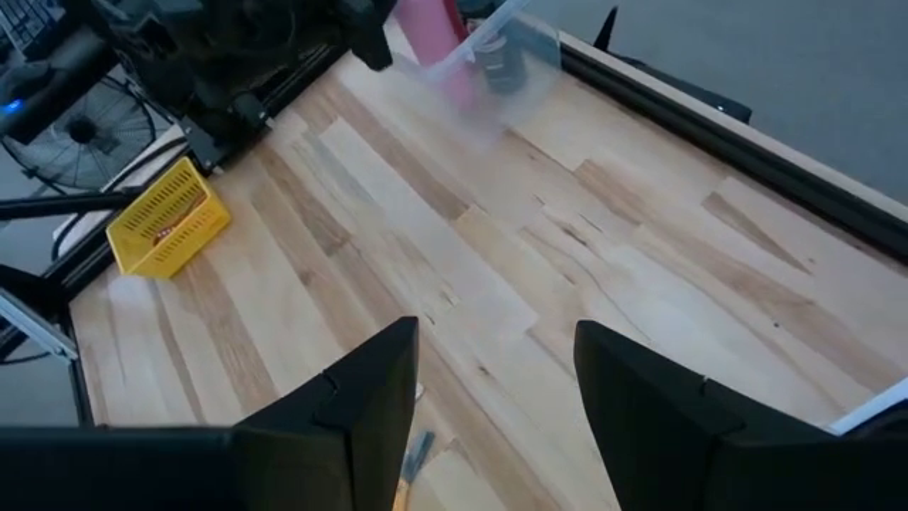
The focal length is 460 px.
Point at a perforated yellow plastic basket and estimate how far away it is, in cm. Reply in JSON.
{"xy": [156, 224], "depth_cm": 67.5}
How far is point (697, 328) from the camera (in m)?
0.388
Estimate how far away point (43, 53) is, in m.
0.920
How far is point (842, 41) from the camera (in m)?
1.377
